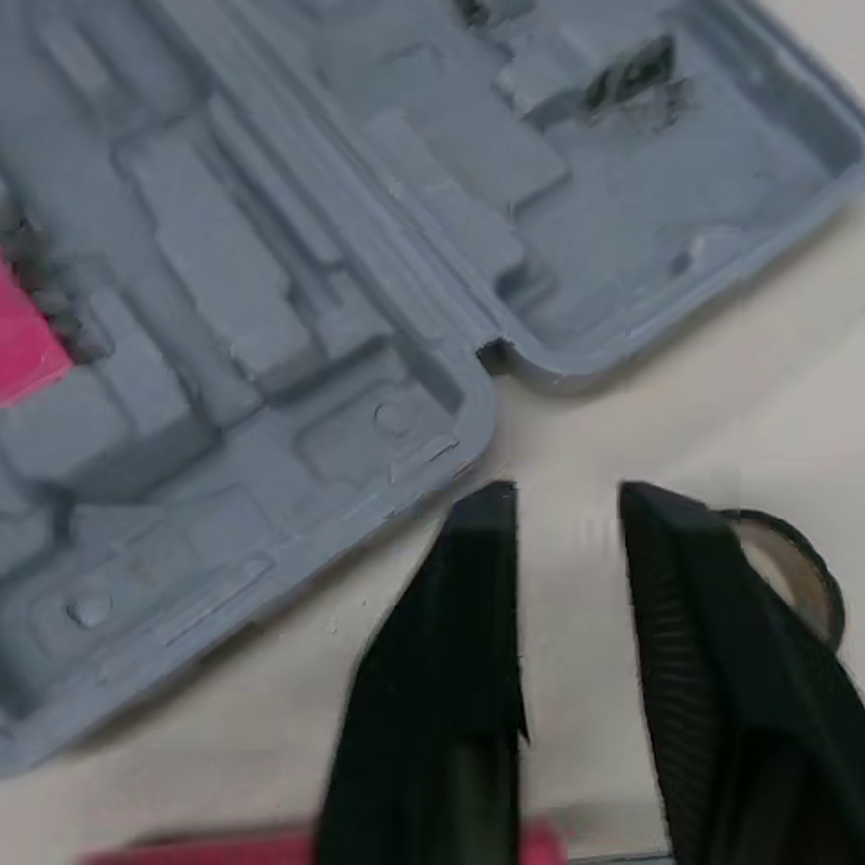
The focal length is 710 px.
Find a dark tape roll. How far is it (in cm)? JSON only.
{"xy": [768, 536], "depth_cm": 15.3}
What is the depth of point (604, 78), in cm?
18.5
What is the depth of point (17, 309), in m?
0.144
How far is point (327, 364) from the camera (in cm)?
15.4
